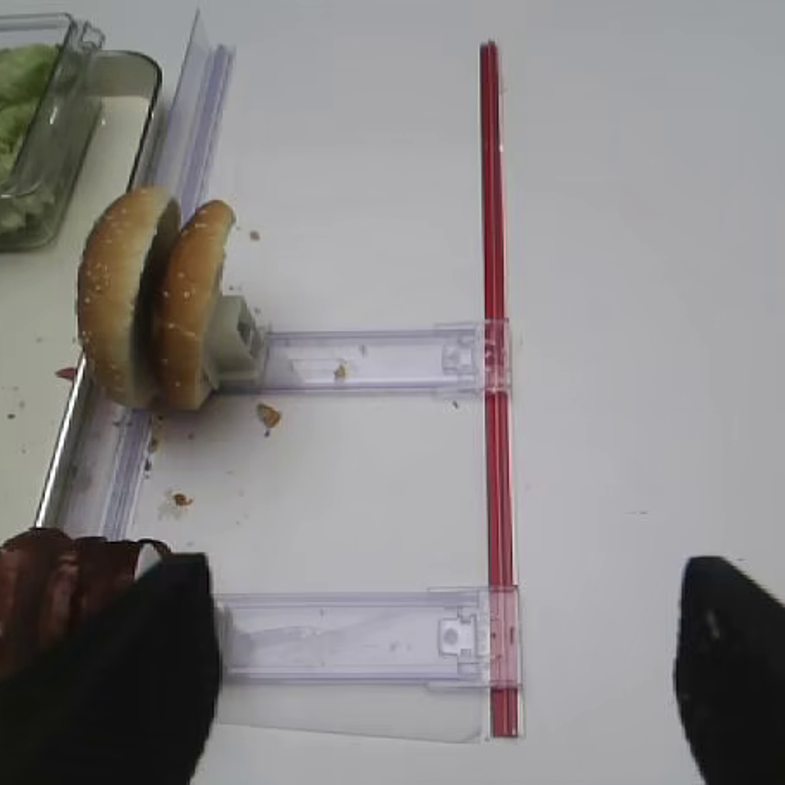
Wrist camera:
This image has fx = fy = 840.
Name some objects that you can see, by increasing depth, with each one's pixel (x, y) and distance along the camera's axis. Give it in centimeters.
- round white bread: [125, 256]; 31.6 cm
- red plastic strip: [504, 703]; 31.8 cm
- round white bread: [187, 299]; 32.1 cm

